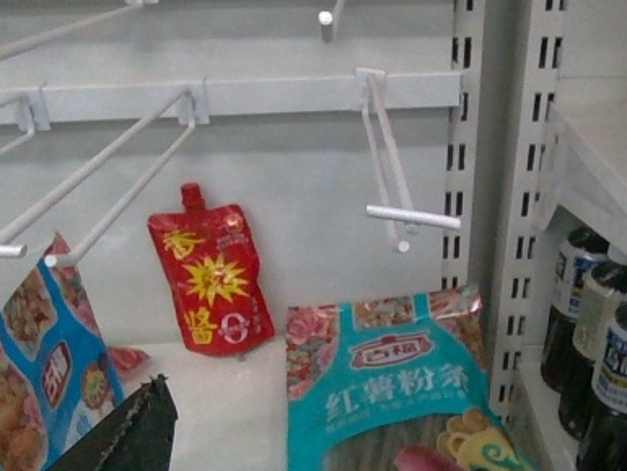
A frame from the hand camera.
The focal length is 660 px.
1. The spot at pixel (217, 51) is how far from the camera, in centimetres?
The camera is 56 centimetres from the spot at pixel (217, 51).
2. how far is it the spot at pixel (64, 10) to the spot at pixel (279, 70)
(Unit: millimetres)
173 millimetres or so.
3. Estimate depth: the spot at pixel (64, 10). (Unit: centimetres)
It's 54 centimetres away.
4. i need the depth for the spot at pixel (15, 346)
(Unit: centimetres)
It's about 37 centimetres away.
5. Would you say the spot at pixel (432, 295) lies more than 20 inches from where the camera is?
yes
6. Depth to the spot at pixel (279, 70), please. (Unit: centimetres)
Roughly 56 centimetres.
